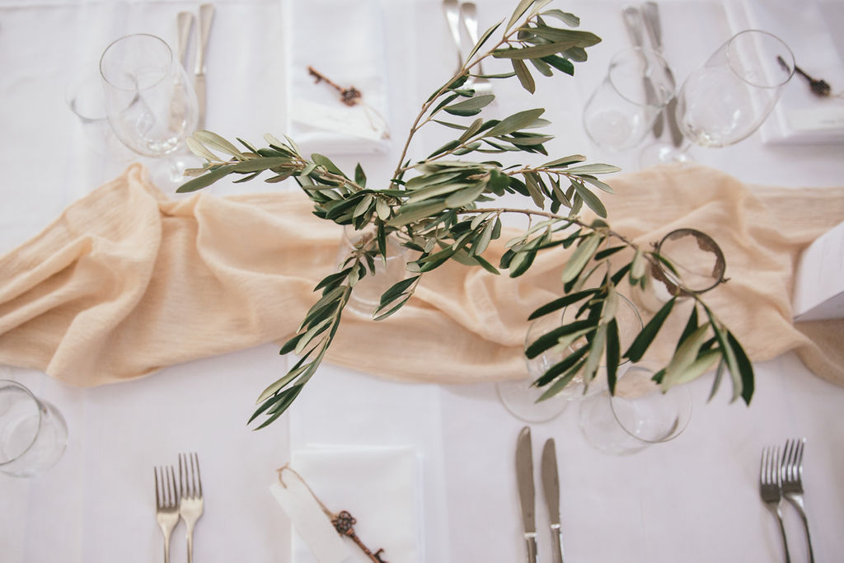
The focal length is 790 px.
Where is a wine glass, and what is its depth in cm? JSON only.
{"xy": [729, 94], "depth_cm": 77.4}
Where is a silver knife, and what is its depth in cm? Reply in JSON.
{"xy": [640, 41], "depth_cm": 87.8}
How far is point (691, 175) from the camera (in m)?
0.786
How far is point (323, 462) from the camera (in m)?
0.688
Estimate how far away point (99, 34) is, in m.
0.857
